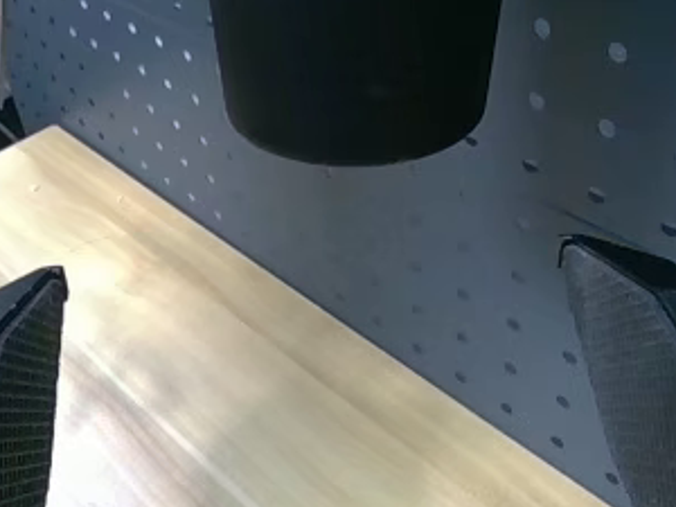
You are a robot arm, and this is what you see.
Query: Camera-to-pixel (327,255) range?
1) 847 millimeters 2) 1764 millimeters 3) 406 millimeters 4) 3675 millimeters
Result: 3
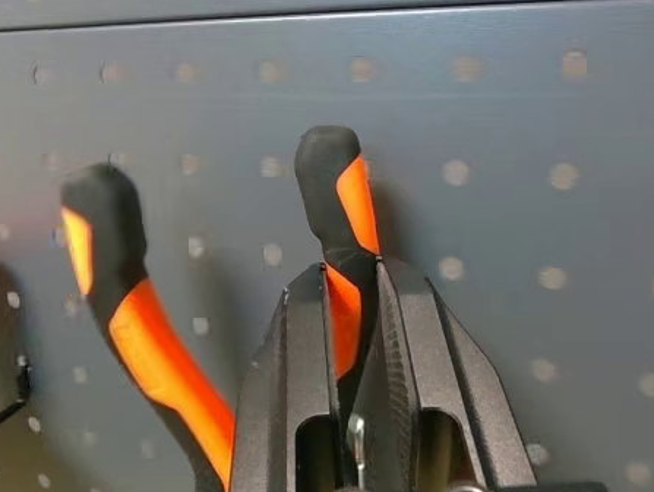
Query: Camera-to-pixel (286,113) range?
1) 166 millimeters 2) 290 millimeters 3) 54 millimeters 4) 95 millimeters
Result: 1
